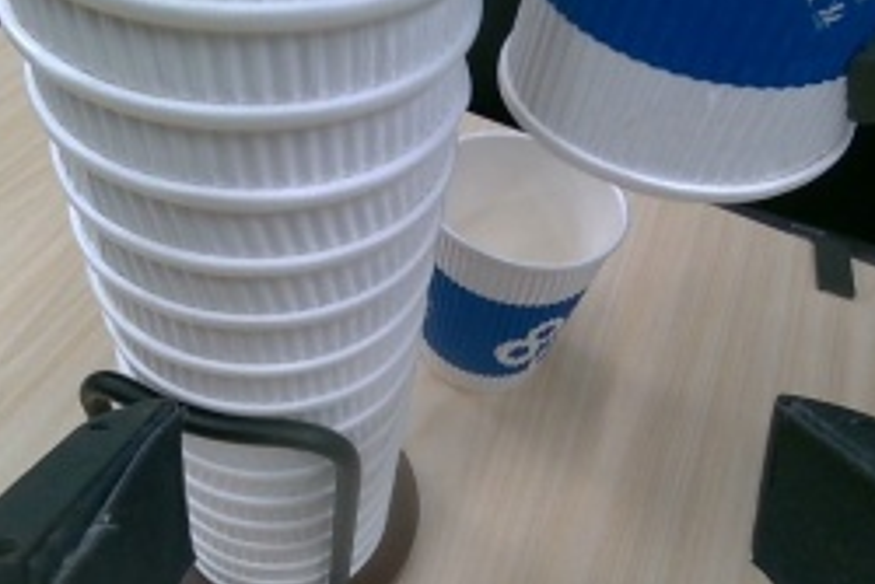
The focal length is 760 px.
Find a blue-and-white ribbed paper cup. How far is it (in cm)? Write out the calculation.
Pixel: (670, 68)
Edges: (502, 87), (845, 87)
Size in the image = 845 − 502 = 343 px
Physical size ≈ 6.7 cm
Depth = focal length × physical size ÷ size in the image = 760 × 6.7 ÷ 343 = 14.8 cm
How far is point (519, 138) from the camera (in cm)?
30.7
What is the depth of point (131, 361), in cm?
16.6
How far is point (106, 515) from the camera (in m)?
0.077
